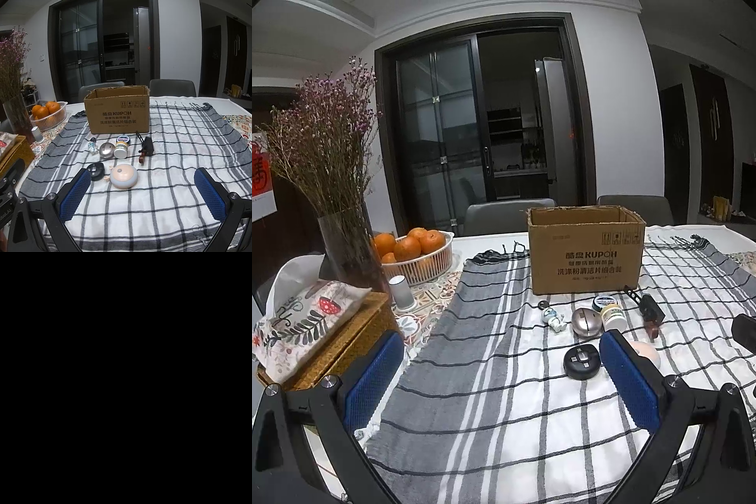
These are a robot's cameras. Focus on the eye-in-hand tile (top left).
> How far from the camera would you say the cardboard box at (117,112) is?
~43.3 centimetres
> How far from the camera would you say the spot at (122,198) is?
~25.5 centimetres
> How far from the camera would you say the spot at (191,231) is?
~15.7 centimetres
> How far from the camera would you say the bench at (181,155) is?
~35.1 centimetres
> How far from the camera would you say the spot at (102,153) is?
~36.8 centimetres
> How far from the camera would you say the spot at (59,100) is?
~176.7 centimetres
